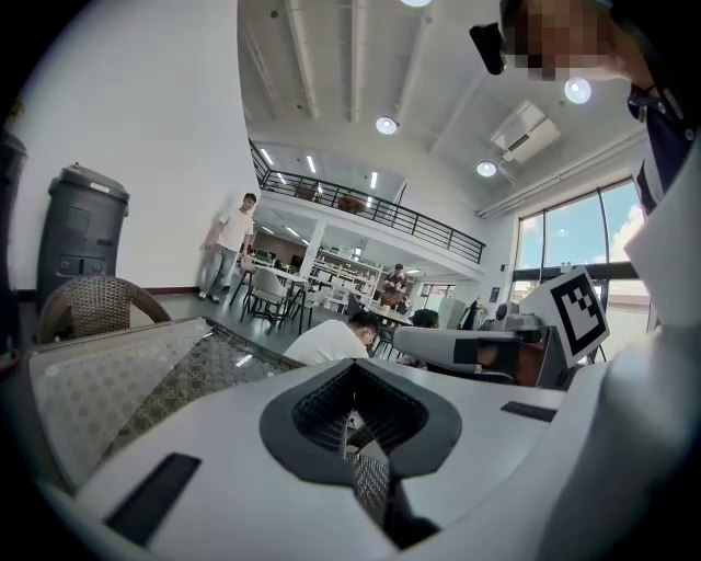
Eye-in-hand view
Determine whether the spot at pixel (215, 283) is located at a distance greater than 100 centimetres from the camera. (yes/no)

Yes.

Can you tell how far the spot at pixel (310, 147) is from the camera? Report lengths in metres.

4.370 metres.

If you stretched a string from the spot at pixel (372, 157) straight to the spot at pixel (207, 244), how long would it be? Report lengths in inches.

194.2 inches.

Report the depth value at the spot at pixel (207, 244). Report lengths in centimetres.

183.6 centimetres.

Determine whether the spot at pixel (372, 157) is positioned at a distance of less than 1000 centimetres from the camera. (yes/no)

Yes.

